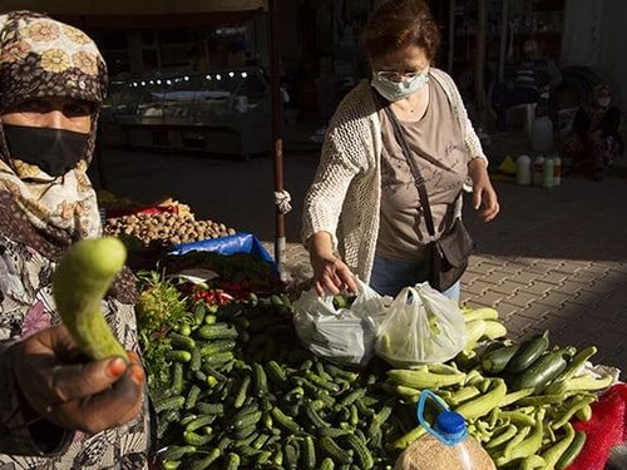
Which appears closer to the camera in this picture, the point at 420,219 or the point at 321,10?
the point at 420,219

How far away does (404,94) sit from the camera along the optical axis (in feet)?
8.96

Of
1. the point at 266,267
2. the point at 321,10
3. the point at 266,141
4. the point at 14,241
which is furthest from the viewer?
the point at 321,10

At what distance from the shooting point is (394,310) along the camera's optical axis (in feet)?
8.68

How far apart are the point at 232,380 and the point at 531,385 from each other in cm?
126

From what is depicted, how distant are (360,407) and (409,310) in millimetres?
440

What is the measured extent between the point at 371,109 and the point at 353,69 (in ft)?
42.3

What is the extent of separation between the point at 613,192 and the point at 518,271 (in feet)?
10.8

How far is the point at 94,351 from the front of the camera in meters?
0.84

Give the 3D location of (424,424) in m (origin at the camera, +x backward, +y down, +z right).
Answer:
(-2.08, 0.62, 0.36)

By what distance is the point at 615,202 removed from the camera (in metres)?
8.07

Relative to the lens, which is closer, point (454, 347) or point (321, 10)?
point (454, 347)

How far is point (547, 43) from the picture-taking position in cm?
1255

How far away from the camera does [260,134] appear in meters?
11.3

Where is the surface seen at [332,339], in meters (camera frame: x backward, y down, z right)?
(-2.60, 0.43, 0.08)

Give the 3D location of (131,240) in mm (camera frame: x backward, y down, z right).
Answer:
(-4774, 38, -1393)

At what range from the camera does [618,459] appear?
2.74 metres

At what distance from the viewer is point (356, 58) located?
14939mm

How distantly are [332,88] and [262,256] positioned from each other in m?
10.8

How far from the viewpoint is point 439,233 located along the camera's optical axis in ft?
9.70

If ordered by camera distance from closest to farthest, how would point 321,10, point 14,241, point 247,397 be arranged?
point 14,241 < point 247,397 < point 321,10

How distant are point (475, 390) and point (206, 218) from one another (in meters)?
5.82

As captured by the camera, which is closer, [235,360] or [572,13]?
[235,360]
